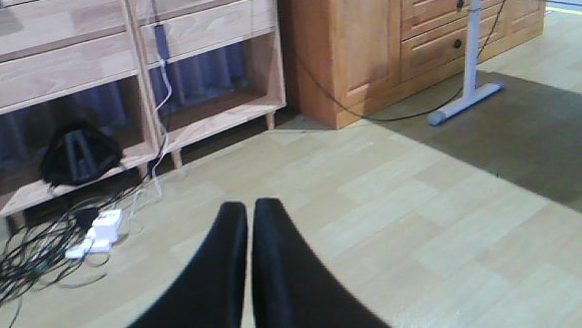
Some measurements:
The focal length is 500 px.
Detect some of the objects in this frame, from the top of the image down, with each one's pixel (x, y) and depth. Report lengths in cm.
- wooden shelf: [201, 121], 205.7 cm
- black backpack: [78, 153], 173.1 cm
- white power strip: [103, 233], 160.3 cm

